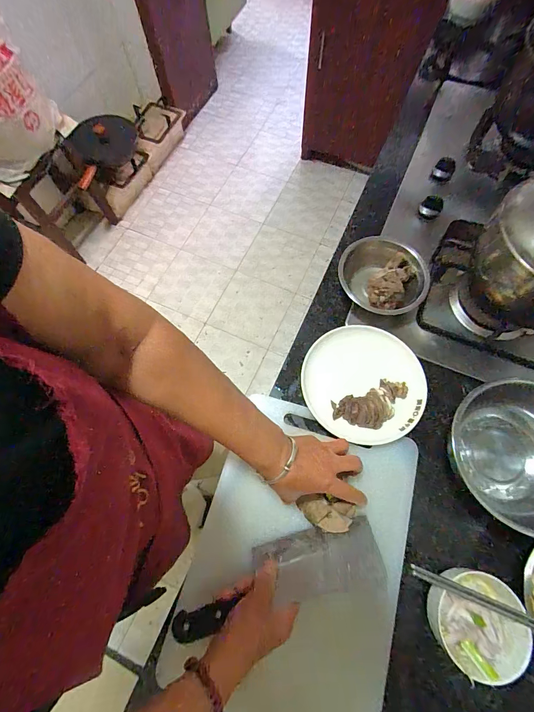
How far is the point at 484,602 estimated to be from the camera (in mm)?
383

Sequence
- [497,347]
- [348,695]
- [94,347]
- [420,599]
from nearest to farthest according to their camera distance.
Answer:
[94,347]
[348,695]
[420,599]
[497,347]

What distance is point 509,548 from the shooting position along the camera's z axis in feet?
1.451

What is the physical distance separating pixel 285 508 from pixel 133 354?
326 mm

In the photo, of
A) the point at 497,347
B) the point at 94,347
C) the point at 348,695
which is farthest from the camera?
the point at 497,347

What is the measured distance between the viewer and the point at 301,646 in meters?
0.401

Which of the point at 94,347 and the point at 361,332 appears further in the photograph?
the point at 361,332

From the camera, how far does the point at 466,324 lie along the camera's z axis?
57.7 cm

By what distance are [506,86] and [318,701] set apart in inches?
39.28

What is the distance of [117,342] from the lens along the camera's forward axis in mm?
282

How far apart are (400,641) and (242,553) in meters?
0.236

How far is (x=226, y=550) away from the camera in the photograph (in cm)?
46.0

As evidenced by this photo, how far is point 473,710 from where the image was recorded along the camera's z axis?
0.392m

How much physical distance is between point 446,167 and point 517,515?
0.648 metres

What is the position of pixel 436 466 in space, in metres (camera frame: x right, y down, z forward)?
(0.258, 0.167, 0.503)

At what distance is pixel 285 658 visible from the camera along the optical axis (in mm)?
398

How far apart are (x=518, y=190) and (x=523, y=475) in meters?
0.399

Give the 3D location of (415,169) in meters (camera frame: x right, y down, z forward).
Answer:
(0.311, -0.390, 0.692)

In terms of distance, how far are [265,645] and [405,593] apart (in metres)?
0.214

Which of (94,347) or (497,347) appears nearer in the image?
(94,347)

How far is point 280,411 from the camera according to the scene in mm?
532

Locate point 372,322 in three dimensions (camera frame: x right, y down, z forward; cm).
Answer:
(18.4, -5.8, 57.7)

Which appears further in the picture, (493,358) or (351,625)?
(493,358)
